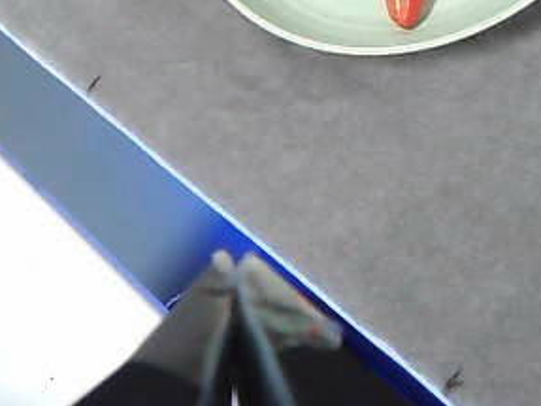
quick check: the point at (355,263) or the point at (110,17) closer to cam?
The point at (355,263).
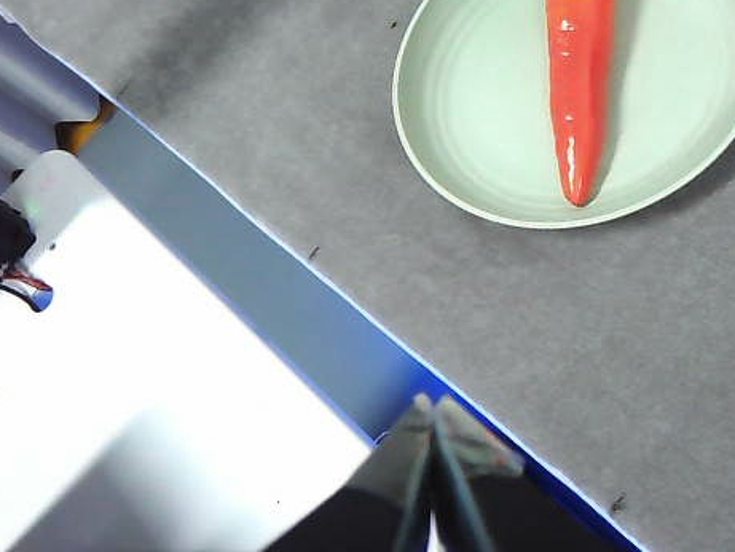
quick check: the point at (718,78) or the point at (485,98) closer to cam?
The point at (718,78).
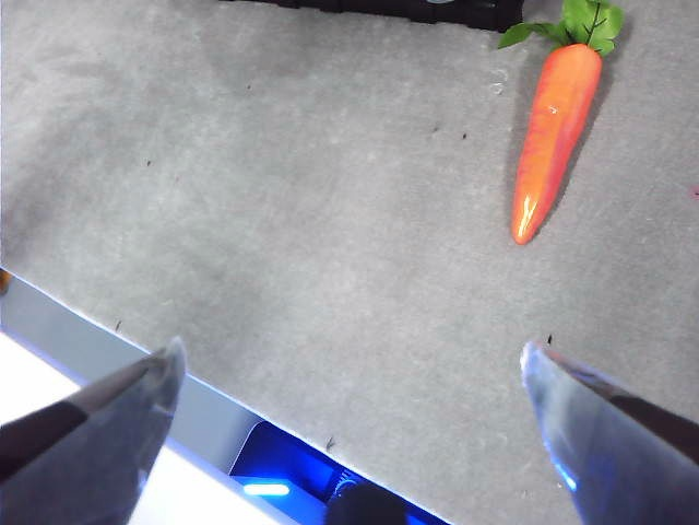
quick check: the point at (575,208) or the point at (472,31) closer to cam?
The point at (575,208).
